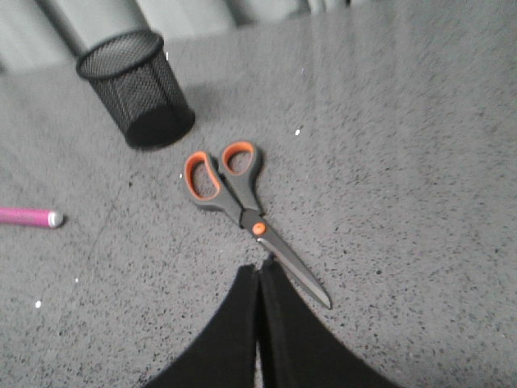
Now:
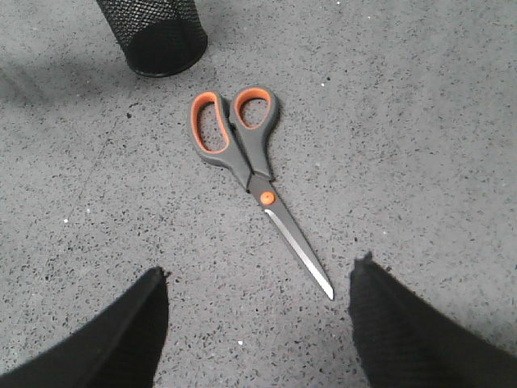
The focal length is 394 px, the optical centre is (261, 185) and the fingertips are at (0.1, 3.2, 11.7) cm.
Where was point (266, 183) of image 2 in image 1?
[257, 216]
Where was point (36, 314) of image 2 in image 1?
[52, 368]
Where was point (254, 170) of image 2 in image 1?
[244, 207]
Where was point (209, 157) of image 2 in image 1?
[204, 203]
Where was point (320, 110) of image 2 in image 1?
[297, 152]
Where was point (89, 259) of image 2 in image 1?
[99, 310]
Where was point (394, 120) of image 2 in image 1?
[363, 149]
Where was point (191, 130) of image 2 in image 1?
[186, 186]
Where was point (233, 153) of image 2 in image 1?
[224, 197]
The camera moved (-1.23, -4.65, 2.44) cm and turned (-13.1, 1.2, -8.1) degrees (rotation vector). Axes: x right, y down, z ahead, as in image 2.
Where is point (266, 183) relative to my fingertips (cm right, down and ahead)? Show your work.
Same point in image 1: (257, 216)
Lens distortion: small
Without the rotation = (257, 216) rotated by (13.1, -1.2, 8.1) degrees = (251, 124)
Shift in y = 124 - 183 = -59 px
Pixels from centre = 124 - 185 = -61 px
Depth = (focal length · move down - pixels from centre · move ahead) / shift = (394 · (-4.65) - (-61) · 2.44) / (-59) = (-1832.1 - (-148.84)) / (-59) = -1683.26 / (-59) = 28.5 cm
Right of the camera = (x - centre x) · depth / focal length = (266 - 261) · 28.5 / 394 = 0.4 cm
Down from the camera = (y - centre y) · depth / focal length = (183 - 185) · 28.5 / 394 = -0.1 cm
Offset = (right, down, depth) - fingertips = (0.4, -0.1, 28.5) - (0.1, 3.2, 11.7) = (0.3, -3.3, 16.8) cm
Is that point where the fingertips would close? no
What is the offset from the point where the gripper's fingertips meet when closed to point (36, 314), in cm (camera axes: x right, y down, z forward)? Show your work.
Same point in image 1: (52, 368)
Lens distortion: small
Without the rotation = (52, 368) rotated by (13.1, -1.2, 8.1) degrees = (39, 240)
Shift in y = 240 - 314 = -74 px
Pixels from centre = 240 - 185 = 55 px
Depth = (focal length · move down - pixels from centre · move ahead) / shift = (394 · (-4.65) - 55 · 2.44) / (-74) = (-1832.1 - 134.2) / (-74) = -1966.3 / (-74) = 26.6 cm
Right of the camera ≈ -15.0 cm
Down from the camera ≈ 8.5 cm
Offset = (right, down, depth) - fingertips = (-15.0, 8.5, 26.6) - (0.1, 3.2, 11.7) = (-15.1, 5.3, 14.9) cm
Is that point where the fingertips would close? no
